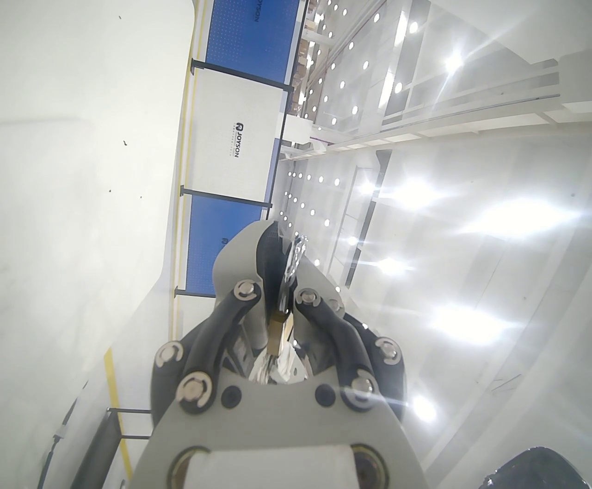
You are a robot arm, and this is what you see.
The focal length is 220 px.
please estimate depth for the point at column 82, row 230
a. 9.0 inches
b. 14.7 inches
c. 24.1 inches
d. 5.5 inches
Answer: a
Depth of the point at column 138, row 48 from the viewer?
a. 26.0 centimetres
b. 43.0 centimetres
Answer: a
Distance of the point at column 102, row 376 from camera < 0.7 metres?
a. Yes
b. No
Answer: b
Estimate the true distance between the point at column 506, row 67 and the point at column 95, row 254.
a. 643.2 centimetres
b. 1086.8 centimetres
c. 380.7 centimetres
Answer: a
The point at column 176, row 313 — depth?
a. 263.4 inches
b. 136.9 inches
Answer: b
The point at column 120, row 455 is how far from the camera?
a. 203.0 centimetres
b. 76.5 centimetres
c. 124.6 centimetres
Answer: a
